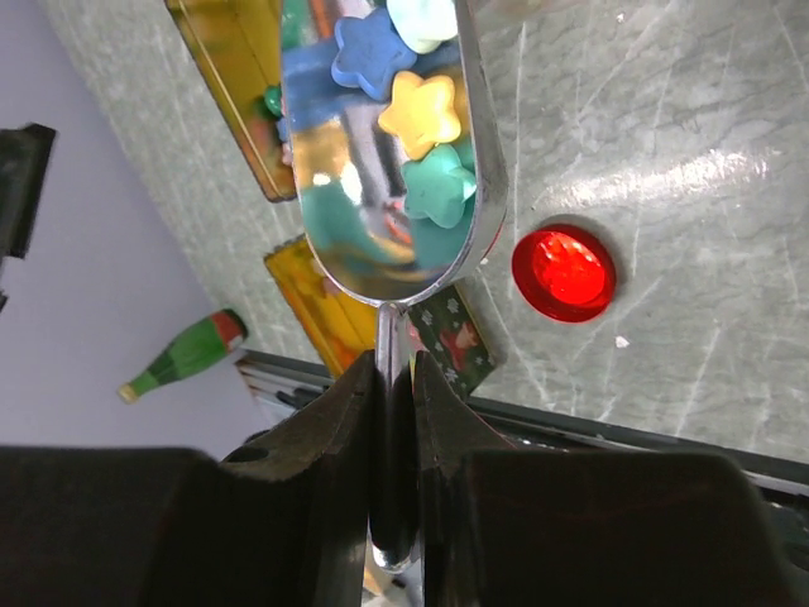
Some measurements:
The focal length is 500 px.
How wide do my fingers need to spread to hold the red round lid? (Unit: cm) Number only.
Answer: 6.4
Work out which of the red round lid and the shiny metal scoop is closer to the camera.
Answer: shiny metal scoop
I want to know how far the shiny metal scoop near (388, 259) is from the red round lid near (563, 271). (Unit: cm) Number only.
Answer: 20.3
